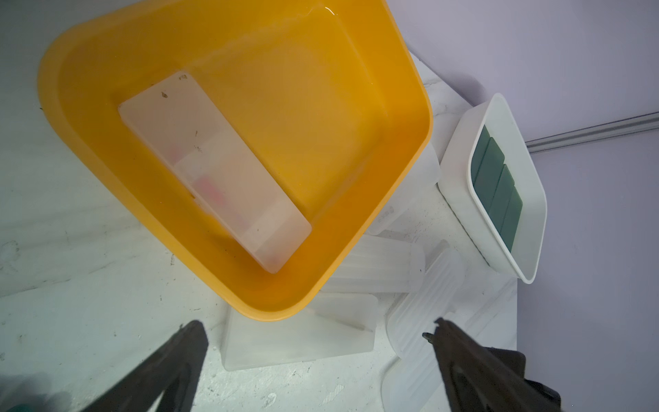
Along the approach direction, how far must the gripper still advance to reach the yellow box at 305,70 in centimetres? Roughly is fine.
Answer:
29 cm ahead.
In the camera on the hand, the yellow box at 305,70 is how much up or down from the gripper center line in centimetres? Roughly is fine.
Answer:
Around 10 cm up, I think.
